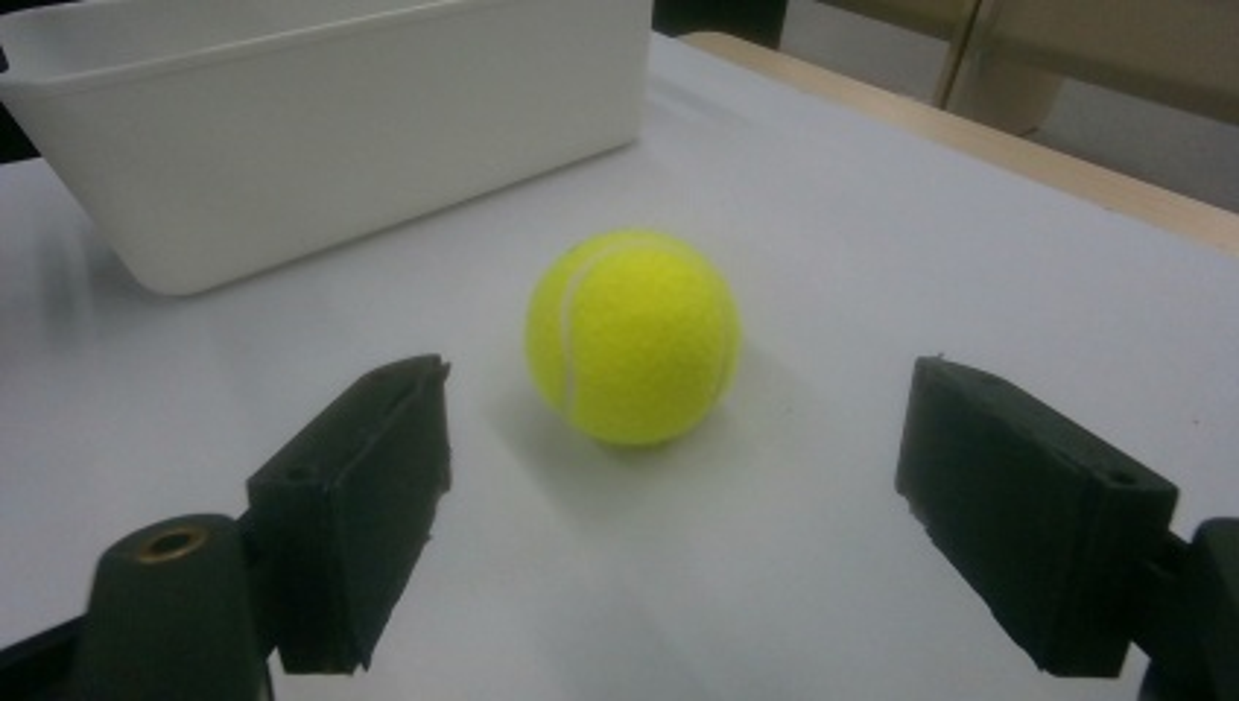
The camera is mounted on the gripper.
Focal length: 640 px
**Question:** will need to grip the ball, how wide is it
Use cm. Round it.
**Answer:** Roughly 6 cm

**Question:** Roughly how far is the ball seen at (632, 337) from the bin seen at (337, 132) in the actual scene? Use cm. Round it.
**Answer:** Roughly 18 cm

